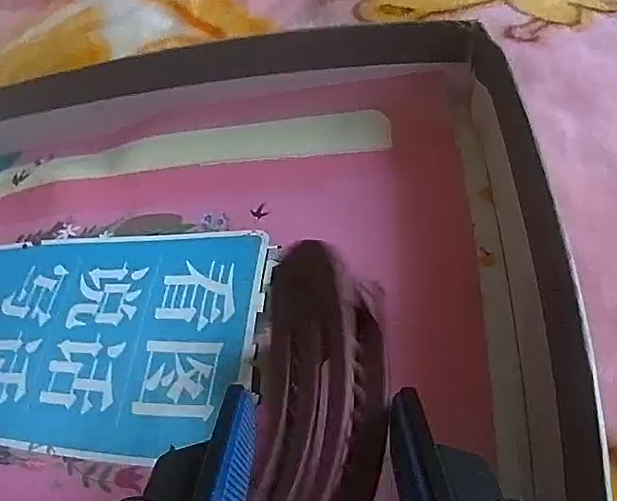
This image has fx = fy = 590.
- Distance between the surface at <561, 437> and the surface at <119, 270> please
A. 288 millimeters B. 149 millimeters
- B.
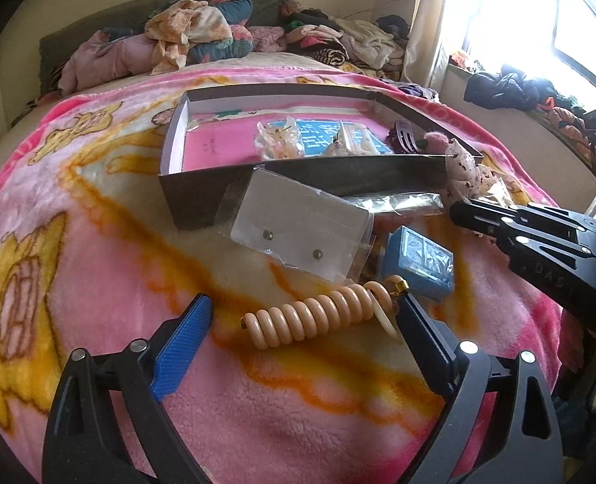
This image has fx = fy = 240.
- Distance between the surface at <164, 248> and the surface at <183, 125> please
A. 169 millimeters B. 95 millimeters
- A.
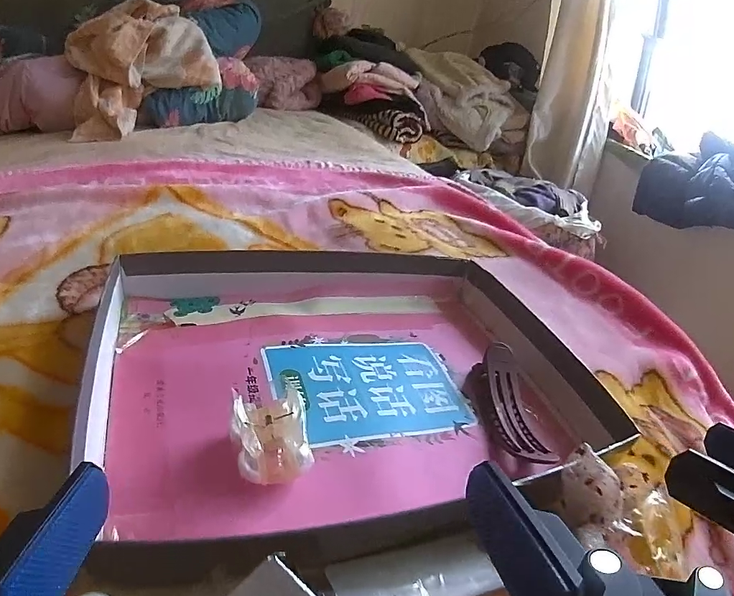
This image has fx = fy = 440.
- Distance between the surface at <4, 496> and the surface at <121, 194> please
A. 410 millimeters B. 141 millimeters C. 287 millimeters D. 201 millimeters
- A.
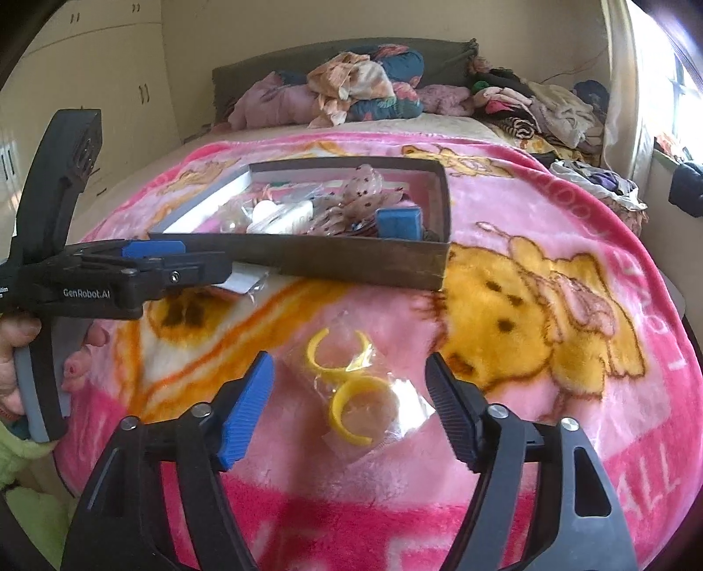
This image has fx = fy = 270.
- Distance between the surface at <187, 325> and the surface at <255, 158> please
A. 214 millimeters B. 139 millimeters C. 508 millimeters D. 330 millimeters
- C.
